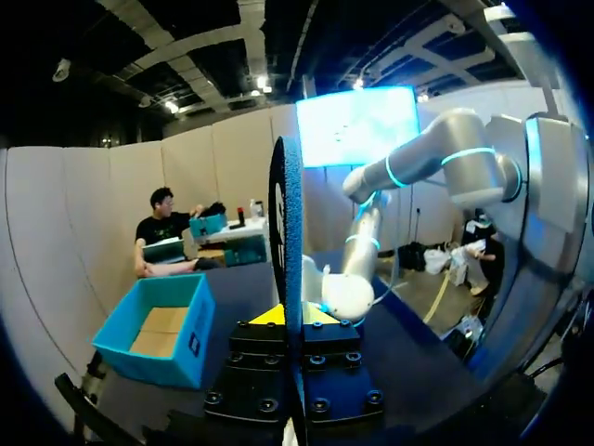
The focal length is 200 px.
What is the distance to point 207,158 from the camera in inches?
82.86

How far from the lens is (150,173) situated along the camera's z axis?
1897 mm

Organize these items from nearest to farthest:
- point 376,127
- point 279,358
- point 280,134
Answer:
point 279,358 < point 376,127 < point 280,134

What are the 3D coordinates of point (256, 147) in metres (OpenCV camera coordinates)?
(-0.425, -0.881, 2.001)

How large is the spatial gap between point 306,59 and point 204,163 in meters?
3.950

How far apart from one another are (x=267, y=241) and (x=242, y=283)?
3.291 feet

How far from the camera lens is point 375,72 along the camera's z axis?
3733 mm

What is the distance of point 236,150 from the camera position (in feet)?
6.714

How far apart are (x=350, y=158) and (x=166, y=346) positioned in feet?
5.484

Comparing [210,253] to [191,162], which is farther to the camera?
[191,162]

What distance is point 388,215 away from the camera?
2.194 m

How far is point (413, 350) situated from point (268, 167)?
79.73 inches

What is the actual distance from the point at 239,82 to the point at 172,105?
2201 millimetres

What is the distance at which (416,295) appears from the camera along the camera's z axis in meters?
1.584

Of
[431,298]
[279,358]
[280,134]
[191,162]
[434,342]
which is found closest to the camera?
[279,358]

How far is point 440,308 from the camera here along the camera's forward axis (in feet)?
4.354

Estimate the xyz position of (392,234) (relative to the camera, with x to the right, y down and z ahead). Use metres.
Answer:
(1.222, 0.088, 2.273)

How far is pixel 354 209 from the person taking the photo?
2098 millimetres

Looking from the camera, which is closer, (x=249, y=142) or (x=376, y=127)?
(x=376, y=127)

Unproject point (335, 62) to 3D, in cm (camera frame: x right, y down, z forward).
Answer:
(102.0, -419.4, 361.1)

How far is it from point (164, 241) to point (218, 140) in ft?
4.445

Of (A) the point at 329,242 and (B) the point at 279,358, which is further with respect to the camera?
(A) the point at 329,242

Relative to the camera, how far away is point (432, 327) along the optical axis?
1168 millimetres
